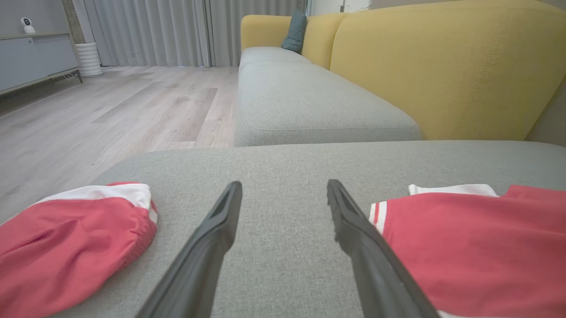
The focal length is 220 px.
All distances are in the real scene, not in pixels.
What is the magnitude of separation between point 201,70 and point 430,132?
3.128 meters

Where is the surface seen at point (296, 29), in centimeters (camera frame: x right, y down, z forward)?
(14.0, -137.8, 210.8)

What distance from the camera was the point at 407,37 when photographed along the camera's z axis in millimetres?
756

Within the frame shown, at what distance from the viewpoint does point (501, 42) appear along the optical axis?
48.6 cm

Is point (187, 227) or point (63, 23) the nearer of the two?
point (187, 227)

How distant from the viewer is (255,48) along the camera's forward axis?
229.7 cm

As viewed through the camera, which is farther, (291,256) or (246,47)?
(246,47)

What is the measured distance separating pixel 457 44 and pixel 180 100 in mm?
1871

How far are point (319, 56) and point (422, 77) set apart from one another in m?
1.132

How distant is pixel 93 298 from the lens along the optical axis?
16.9 cm

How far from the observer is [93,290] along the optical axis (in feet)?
0.527

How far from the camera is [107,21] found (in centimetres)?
283.1

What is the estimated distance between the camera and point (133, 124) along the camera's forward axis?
1375 mm

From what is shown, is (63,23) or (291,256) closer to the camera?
(291,256)

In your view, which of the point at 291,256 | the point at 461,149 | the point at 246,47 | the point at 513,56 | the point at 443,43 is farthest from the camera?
the point at 246,47

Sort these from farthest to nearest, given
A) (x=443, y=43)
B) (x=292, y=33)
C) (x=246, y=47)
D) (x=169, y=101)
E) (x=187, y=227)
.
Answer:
(x=246, y=47) → (x=292, y=33) → (x=169, y=101) → (x=443, y=43) → (x=187, y=227)

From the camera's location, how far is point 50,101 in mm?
1694

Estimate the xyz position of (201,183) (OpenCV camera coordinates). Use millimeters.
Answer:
(-113, 21, 298)

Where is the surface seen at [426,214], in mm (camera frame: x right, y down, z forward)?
(137, 44, 204)

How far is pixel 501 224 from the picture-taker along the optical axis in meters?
0.183

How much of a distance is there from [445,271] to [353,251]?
143 millimetres

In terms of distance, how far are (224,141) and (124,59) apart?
10.275 feet

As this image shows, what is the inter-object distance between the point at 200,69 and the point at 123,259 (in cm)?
343.3
